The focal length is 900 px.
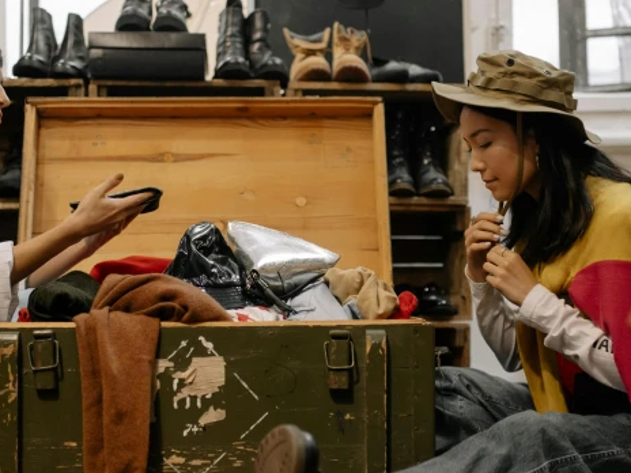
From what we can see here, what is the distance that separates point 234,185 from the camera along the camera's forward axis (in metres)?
2.36

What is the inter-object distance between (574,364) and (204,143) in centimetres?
112

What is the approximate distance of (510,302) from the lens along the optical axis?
71.3 inches

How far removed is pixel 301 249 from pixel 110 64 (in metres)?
1.01

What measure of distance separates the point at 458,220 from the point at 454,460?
4.75 ft

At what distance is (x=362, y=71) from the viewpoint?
2787 millimetres

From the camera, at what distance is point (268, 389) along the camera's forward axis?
160 centimetres

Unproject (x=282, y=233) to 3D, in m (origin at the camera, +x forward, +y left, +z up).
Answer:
(2.16, 0.08, 0.01)

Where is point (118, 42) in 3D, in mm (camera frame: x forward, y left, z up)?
(2690, 590, 582)

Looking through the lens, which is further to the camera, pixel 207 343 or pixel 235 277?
pixel 235 277

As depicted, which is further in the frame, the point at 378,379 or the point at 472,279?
the point at 472,279

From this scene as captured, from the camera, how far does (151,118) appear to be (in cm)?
242

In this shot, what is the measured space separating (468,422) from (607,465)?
344 millimetres

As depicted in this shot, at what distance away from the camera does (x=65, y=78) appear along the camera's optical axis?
2730 mm

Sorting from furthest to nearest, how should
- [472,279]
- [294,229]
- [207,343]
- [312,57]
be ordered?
[312,57] > [294,229] > [472,279] > [207,343]

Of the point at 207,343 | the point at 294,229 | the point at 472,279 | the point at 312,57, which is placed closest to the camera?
the point at 207,343

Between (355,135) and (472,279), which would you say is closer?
(472,279)

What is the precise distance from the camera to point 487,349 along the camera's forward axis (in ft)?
10.7

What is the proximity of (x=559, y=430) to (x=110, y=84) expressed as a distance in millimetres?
1720

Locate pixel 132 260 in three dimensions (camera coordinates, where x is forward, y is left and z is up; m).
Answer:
(2.00, 0.41, -0.05)

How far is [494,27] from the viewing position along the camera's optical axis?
333cm

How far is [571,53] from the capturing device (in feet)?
11.5

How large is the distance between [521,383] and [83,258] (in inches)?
40.7
